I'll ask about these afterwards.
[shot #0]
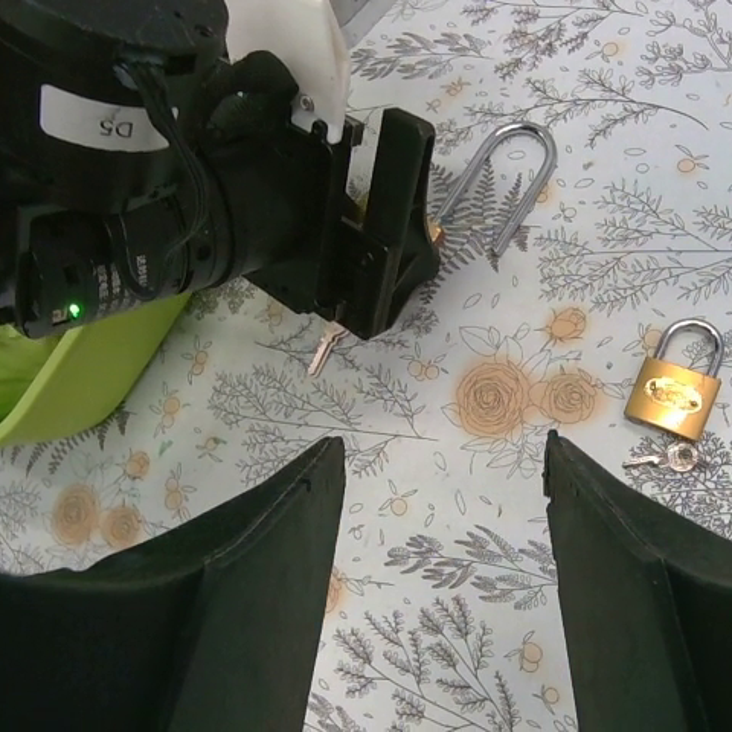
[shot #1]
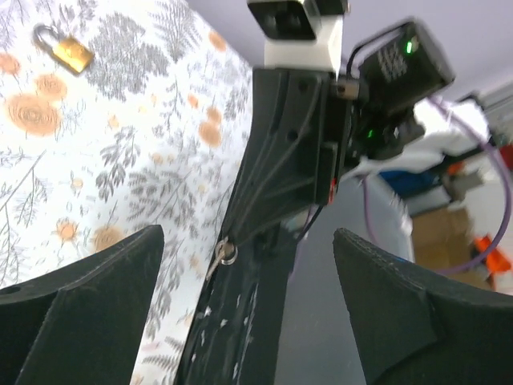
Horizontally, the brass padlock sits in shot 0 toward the right.
